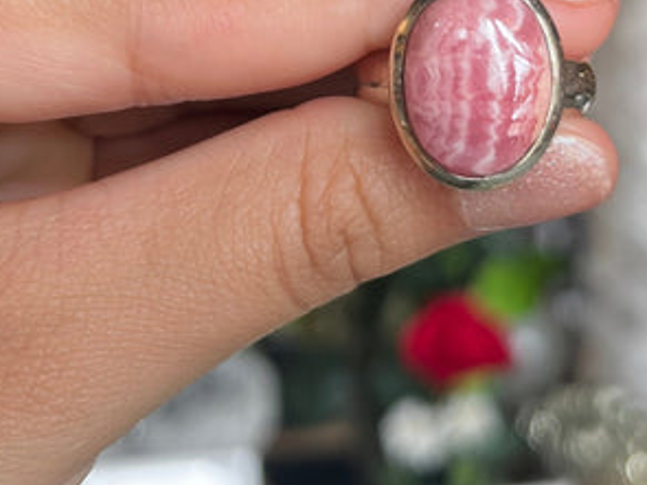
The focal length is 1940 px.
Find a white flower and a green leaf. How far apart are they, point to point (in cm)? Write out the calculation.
White flower: pixel (413, 435), depth ≈ 105.6 cm
Green leaf: pixel (512, 284), depth ≈ 110.4 cm
Gap in the image plane ≈ 9.5 cm
Depth gap = 110.4 - 105.6 = 4.8 cm
Straight-line distance = √(gap in the image plane² + depth gap²) = √(9.5² + 4.8²) = 10.6 cm
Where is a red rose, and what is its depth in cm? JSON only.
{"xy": [452, 341], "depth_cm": 99.8}
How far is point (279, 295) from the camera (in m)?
0.618
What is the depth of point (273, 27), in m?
0.607
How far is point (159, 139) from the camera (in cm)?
69.8
